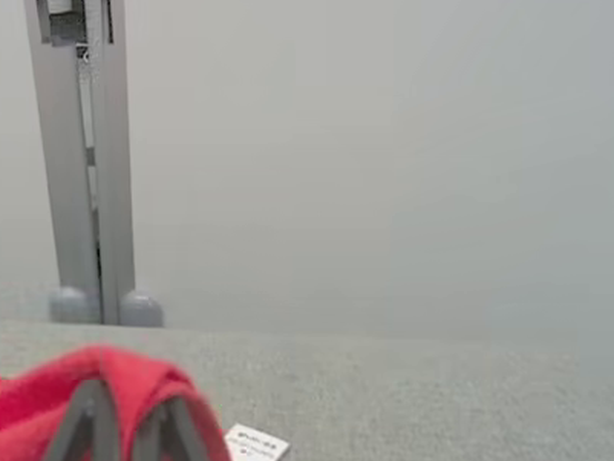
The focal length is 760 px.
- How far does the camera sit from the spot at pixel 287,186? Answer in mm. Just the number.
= 686
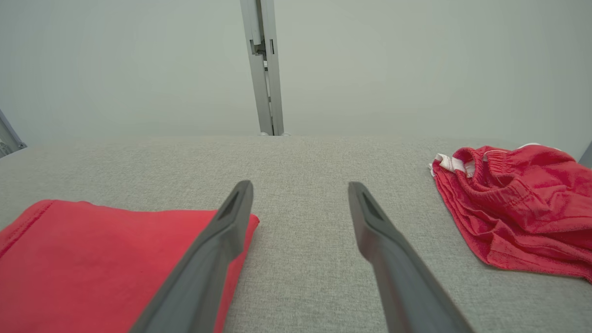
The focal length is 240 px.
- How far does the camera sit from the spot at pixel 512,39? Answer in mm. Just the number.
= 572
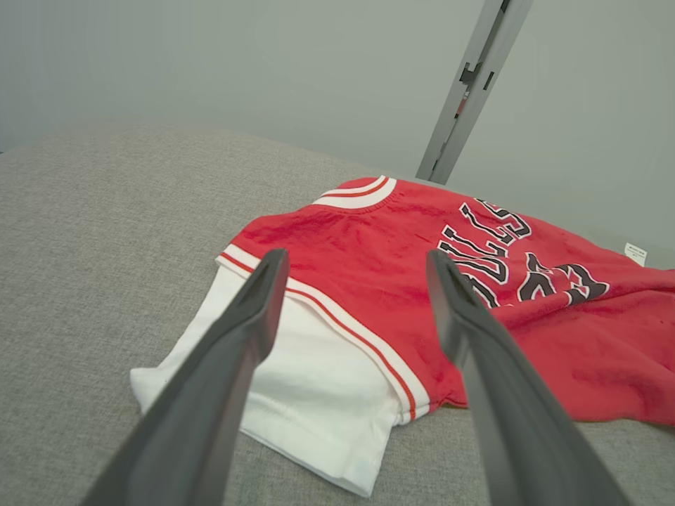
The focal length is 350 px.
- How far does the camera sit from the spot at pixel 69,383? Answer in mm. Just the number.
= 167
